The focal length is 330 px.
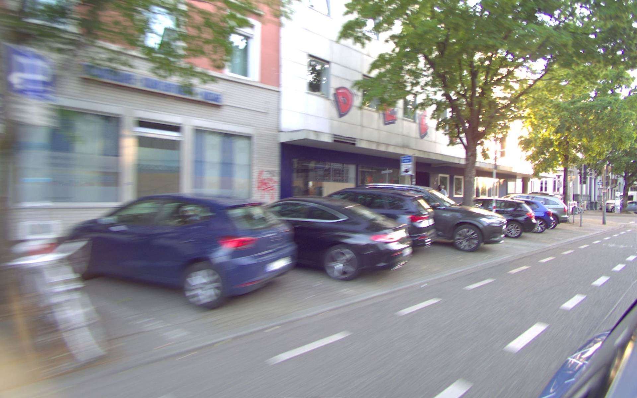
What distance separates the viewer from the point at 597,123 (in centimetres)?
1876

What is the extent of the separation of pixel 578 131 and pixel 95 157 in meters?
20.7

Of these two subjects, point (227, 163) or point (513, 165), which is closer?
point (227, 163)

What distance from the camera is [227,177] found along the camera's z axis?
36.0ft

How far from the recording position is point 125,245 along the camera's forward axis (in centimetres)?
483

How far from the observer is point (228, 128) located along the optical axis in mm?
10798

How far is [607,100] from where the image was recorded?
16158mm

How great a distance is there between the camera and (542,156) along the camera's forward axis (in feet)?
64.4

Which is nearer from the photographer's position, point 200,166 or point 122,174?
point 122,174

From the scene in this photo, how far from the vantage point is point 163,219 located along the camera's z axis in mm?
4821

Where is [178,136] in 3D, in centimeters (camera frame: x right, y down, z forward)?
(-403, -167, 981)

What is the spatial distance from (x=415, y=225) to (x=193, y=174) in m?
6.79

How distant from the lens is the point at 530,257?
338 inches

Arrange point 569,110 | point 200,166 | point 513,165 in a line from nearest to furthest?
point 200,166 < point 569,110 < point 513,165

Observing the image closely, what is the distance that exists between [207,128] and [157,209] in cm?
607

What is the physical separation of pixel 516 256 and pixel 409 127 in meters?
9.75

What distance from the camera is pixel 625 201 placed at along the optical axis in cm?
3292

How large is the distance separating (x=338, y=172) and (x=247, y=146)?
10.3 meters

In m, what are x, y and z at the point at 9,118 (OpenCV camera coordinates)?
(-6.84, -1.65, 7.38)

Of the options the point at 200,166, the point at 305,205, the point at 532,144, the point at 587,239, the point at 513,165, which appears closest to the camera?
the point at 305,205

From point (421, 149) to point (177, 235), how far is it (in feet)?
42.3

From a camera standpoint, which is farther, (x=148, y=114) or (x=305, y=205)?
(x=148, y=114)

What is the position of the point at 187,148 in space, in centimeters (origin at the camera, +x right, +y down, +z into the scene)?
(-381, -135, 996)
